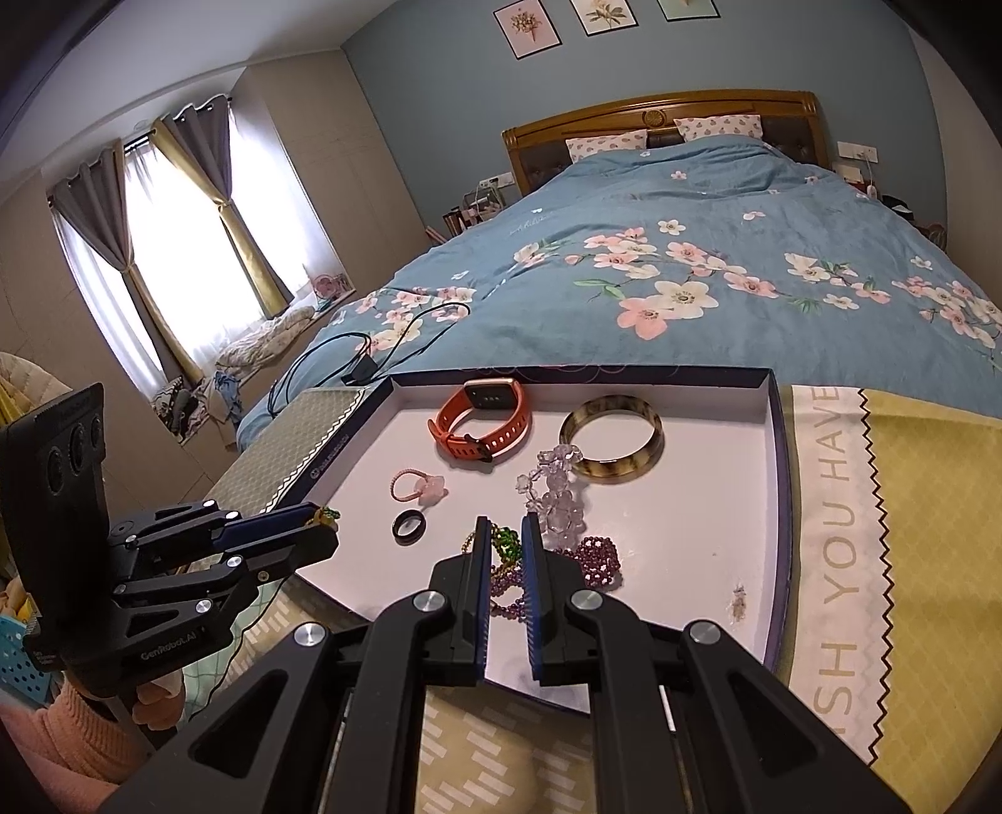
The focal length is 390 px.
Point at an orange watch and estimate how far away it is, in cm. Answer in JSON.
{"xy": [481, 394], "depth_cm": 27.9}
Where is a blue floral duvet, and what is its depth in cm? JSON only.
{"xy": [718, 250], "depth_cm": 58.0}
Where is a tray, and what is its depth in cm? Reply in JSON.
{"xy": [701, 526], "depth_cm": 16.3}
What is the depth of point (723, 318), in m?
0.391
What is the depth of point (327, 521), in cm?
16.6
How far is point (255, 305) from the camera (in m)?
2.063
